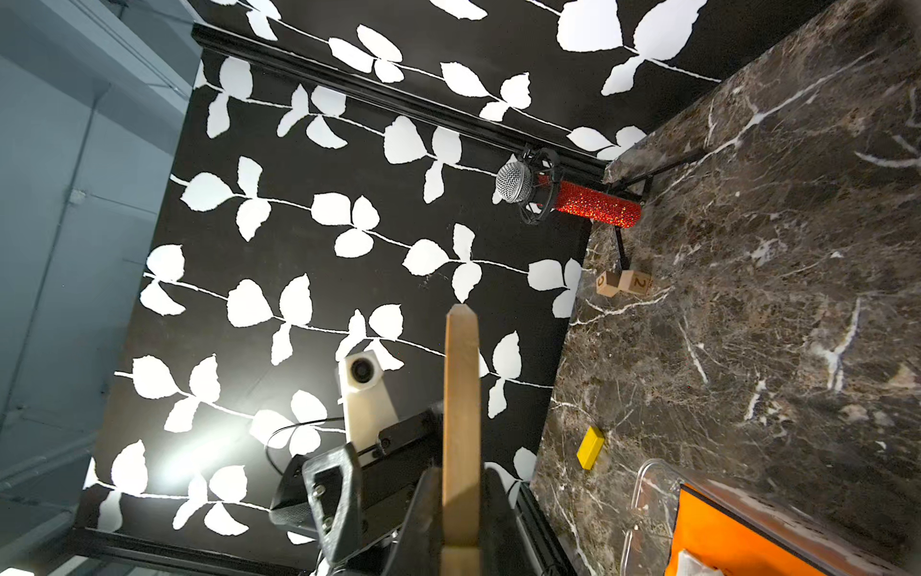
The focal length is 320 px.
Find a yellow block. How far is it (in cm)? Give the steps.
Position in the image: (593, 440)
Edge pixels: (581, 466), (598, 430)
Size in the image = √((598 − 581)² + (466 − 430)²) = 40 px
Actual size ≈ 6.4 cm
Distance from the camera = focal length × actual size / size in the image = 320 × 6.4 / 40 = 51.2 cm
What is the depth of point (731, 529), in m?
0.22
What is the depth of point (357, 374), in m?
0.30
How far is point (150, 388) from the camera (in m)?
0.69
